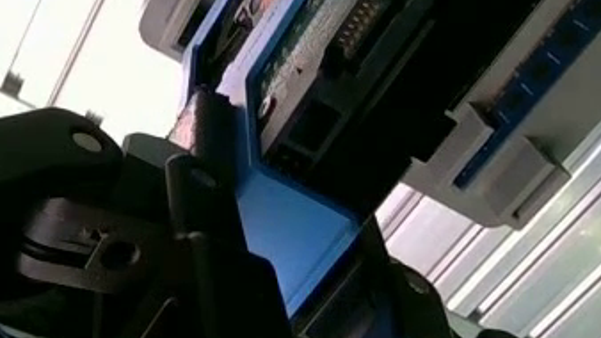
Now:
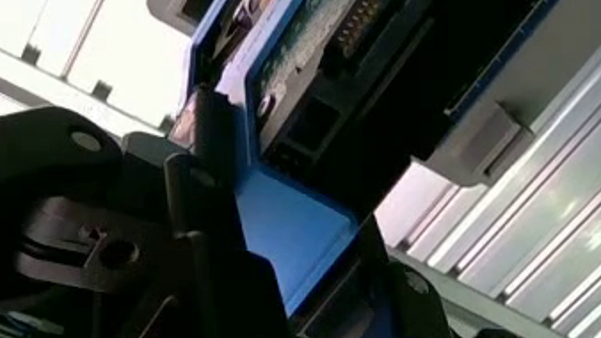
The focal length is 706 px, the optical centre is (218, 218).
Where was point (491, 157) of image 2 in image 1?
[521, 198]
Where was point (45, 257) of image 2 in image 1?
on the gripper
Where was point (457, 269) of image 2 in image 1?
[479, 312]
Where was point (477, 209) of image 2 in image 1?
[502, 249]
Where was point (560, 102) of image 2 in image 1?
[597, 135]
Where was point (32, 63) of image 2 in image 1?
[14, 94]
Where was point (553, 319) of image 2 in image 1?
out of view
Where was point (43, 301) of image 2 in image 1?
on the gripper
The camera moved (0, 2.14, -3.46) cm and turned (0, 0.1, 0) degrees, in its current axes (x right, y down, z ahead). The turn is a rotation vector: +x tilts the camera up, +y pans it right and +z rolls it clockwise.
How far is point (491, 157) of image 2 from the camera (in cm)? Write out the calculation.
In image 1: (521, 198)
Lens distortion: small
Corrected for the turn = (521, 198) rotated by (0, -0.1, 0) degrees = (520, 198)
Parallax in y = 198 - 157 = 41 px
Pixels from centre = 198 - 218 = -20 px
Depth = (focal length · move down - pixels from centre · move ahead) / parallax = (706 · 2.14 - (-20) · (-3.46)) / 41 = (1510.84 - 69.2) / 41 = 1441.64 / 41 = 35.2 cm
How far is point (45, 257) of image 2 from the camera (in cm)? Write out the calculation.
In image 1: it moves with the camera, so can't triangulate
Estimated depth ≈ 10.7 cm
